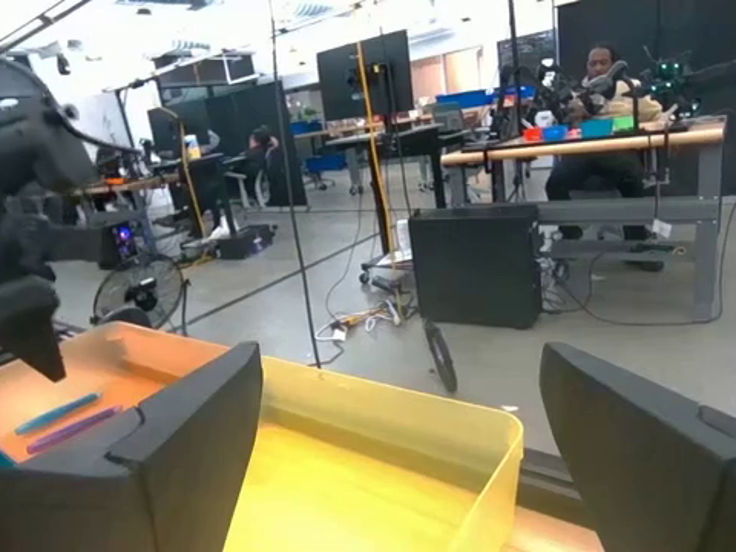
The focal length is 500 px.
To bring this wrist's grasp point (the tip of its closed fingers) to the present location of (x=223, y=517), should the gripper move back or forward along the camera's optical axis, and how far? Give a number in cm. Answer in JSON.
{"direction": "back", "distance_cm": 2.7}

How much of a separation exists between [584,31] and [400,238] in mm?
2316

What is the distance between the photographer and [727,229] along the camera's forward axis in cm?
353.6

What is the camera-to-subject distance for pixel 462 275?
253.0cm

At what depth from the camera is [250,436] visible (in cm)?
9.6

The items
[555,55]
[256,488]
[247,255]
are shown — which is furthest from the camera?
[247,255]

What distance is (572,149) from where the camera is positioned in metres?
2.266

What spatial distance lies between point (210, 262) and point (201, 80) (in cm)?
236.5

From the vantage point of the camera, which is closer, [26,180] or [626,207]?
[26,180]

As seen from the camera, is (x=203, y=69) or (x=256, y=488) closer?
(x=256, y=488)

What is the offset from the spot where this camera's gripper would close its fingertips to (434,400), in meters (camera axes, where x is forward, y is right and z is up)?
(0.232, 0.037, -0.066)

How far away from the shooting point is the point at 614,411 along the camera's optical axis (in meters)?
0.082

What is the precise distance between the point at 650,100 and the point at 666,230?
597mm

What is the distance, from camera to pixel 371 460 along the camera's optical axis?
0.382m

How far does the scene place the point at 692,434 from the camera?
6.7 centimetres

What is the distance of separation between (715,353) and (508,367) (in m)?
0.845

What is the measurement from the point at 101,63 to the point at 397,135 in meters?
4.350

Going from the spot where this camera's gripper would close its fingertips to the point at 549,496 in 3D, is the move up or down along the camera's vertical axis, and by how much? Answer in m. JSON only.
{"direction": "down", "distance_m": 0.124}

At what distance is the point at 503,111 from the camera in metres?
2.955

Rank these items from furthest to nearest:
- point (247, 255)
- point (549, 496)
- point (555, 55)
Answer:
point (247, 255) > point (555, 55) > point (549, 496)

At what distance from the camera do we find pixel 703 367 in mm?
2004

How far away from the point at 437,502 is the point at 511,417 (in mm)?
83

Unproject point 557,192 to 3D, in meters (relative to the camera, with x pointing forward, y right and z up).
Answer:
(2.981, 1.126, 0.497)

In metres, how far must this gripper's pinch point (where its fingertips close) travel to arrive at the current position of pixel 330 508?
0.275

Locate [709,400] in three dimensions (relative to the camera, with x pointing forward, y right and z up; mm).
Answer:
(1790, 1224, -449)

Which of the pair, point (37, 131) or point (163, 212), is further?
point (163, 212)

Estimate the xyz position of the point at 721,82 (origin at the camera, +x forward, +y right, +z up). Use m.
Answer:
(2.161, 1.523, 0.836)
